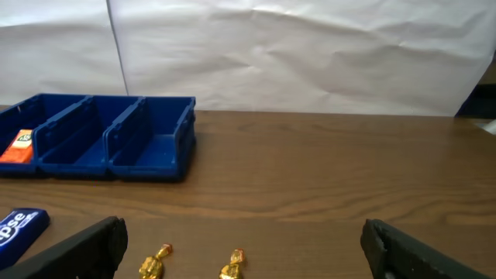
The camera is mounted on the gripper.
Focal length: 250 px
Query: What left-right and up-down translation of the end effector aligns it with the gold foil-wrapped candy at <152, 266>, leaving depth alone? No need to be exact.
Result: Left 97 millimeters, down 158 millimeters
Query: Please give the horizontal and the vertical move that line up the jaws with the blue candy wrapper. No need to be exact.
Result: Left 248 millimeters, down 139 millimeters
Query: What's the along-axis gap between the gripper tips and the blue candy wrapper? No need to be exact.
Result: 124 millimeters
Query: In gripper-forward terms, how far away is the gold foil-wrapped candy at <152, 266> from the tips? No need to be exact.
Result: 89 millimeters
